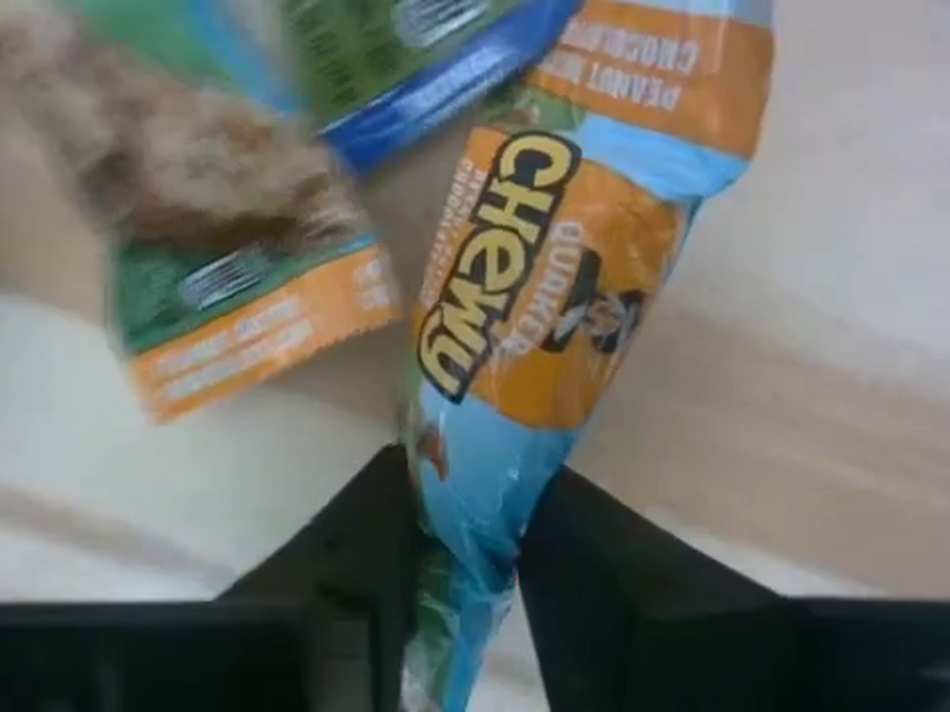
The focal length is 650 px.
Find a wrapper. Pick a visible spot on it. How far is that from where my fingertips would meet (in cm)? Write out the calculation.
Where the fingertips would meet: pixel (455, 470), depth ≈ 10.9 cm
Wrapper: pixel (470, 519), depth ≈ 8.5 cm
Ahead = object depth − fingertip depth = 8.5 − 10.9 = -2.4 cm
Right of the fingertips ≈ 0.0 cm
Down from the fingertips ≈ 0.2 cm
Distance = √(ahead² + right² + down²) = √((-2.4)² + 0.0² + 0.2²) = 2.4 cm
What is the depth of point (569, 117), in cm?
7.8
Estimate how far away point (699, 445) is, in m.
0.111
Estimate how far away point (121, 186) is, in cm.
8.9
